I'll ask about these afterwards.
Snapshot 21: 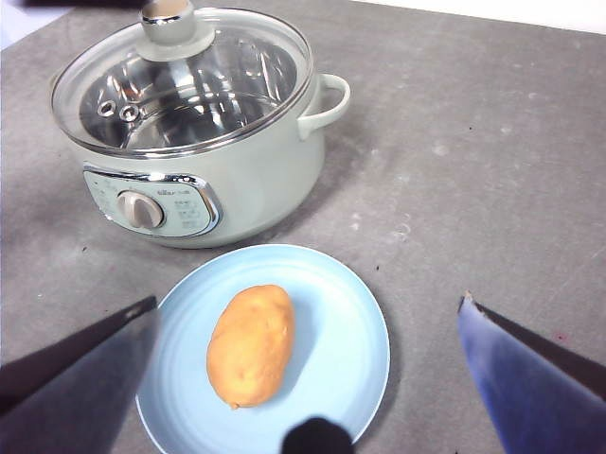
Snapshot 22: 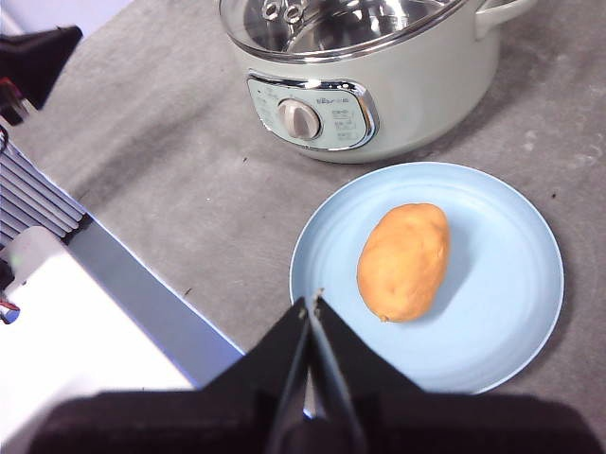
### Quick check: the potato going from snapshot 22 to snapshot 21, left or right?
Left

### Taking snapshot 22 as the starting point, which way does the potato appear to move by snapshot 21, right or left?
Left

